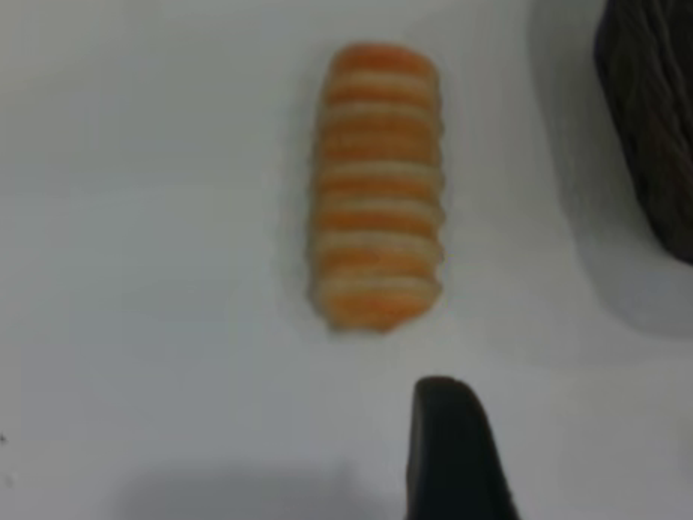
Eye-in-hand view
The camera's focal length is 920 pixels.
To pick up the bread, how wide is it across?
about 2.5 inches
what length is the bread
about 5.8 inches
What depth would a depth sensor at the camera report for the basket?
about 16.1 inches
